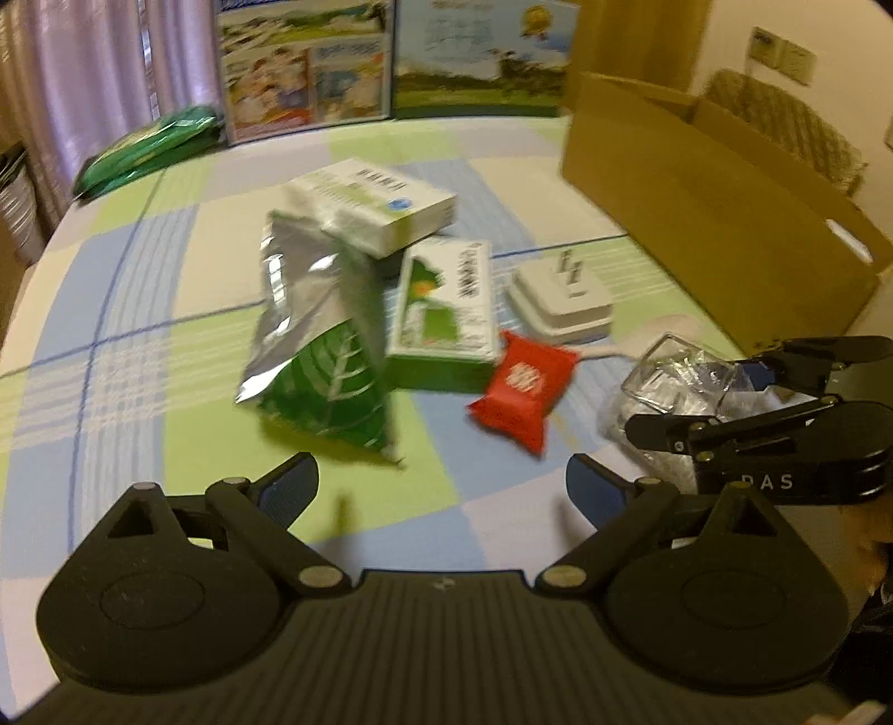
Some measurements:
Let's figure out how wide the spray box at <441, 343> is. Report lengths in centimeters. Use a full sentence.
The spray box at <441, 343> measures 6 cm across.
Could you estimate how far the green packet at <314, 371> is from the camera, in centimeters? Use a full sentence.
The camera sees the green packet at <314, 371> at a depth of 19 cm.
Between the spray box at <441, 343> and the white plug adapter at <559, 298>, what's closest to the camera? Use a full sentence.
In the depth comparison of the spray box at <441, 343> and the white plug adapter at <559, 298>, the closer one is the spray box.
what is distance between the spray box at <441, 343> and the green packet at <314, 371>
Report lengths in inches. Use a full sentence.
The spray box at <441, 343> and the green packet at <314, 371> sit about 3 in from each other.
